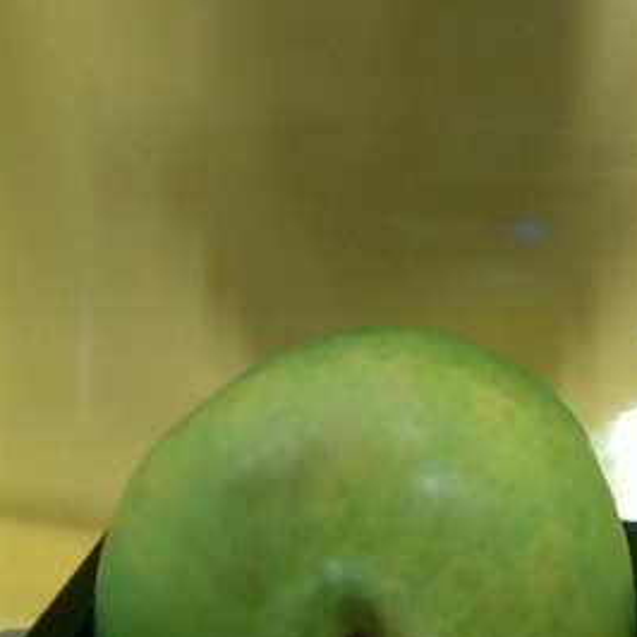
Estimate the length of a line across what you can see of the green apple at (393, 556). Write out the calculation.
True size ≈ 6.9 cm
Endpoints: (101, 556), (628, 556)
Apparent size = 628 - 101 = 527 px
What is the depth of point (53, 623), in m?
0.122
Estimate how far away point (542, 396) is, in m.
0.129
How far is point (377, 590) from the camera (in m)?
0.111
